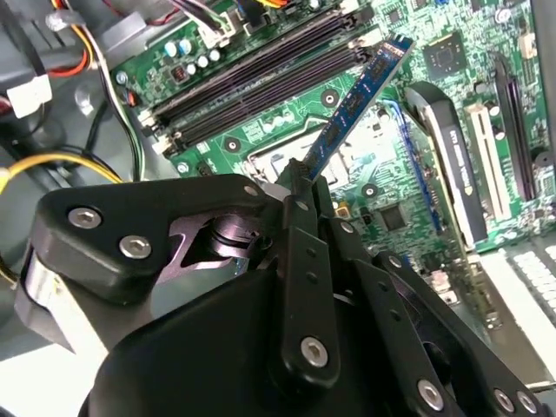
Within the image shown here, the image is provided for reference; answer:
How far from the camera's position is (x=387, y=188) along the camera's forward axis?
9.97 inches

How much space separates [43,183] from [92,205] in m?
0.253

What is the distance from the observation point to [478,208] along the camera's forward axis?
0.582ft

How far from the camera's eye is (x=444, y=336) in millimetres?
100

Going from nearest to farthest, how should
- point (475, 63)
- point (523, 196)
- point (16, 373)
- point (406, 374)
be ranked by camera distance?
1. point (406, 374)
2. point (16, 373)
3. point (475, 63)
4. point (523, 196)

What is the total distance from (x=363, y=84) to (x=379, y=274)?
0.088 meters

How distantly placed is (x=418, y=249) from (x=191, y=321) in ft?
0.814

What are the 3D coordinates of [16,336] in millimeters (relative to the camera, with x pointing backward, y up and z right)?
(-179, -69, -137)

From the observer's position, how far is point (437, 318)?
10.3 centimetres

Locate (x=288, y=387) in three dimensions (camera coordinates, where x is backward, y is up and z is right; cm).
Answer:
(-6.1, -3.3, 0.2)

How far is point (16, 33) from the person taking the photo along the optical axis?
0.159m

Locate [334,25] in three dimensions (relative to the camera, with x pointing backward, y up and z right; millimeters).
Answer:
(-195, 103, 33)

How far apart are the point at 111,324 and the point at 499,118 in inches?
9.37

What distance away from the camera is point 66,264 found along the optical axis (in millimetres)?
69

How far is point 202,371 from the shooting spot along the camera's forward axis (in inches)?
2.35

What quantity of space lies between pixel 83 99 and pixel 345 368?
0.262 m

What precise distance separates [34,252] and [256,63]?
174 mm

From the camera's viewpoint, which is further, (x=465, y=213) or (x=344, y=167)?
(x=344, y=167)

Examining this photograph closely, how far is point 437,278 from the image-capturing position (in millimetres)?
259

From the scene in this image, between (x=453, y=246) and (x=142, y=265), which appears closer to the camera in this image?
(x=142, y=265)

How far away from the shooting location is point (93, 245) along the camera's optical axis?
69mm

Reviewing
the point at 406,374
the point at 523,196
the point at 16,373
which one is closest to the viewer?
the point at 406,374
